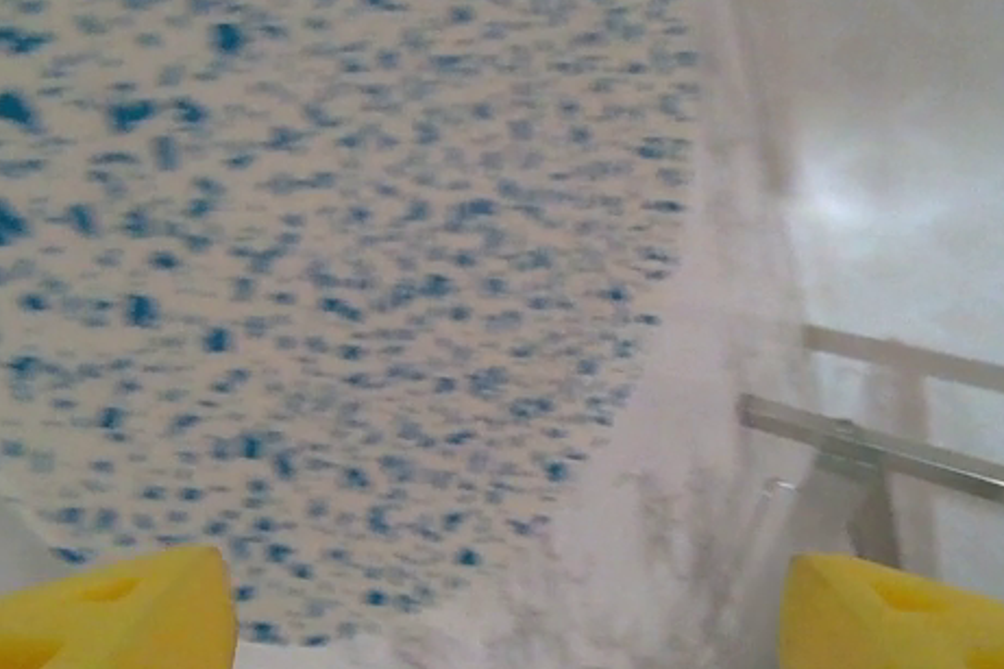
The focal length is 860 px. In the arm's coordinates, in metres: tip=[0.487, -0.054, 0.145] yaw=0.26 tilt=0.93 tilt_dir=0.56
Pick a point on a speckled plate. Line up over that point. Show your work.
Speckled plate: at (286, 164)
Going straight down, the gripper lands at: (57, 387)
Error right in the image ≈ 0.057 m
Error up in the image ≈ 0.039 m
Image right, in the arm's axes = (cos(yaw), sin(yaw)) = (cos(0.26), sin(0.26)) = (0.966, 0.257)
Image up, in the arm's axes = (-sin(yaw), cos(yaw)) = (-0.257, 0.966)
Move = error right × image right + error up × image up = 0.057 × (0.966, 0.257) + 0.039 × (-0.257, 0.966) = (0.045, 0.052) m
New position = tip + move = (0.487, -0.054) + (0.045, 0.052) = (0.532, -0.002) m
Length of the move = √(0.045² + 0.052²) = 0.069 m
Lined up to begin with (within 0.02 m)? 0.069 ≥ 0.02, so no
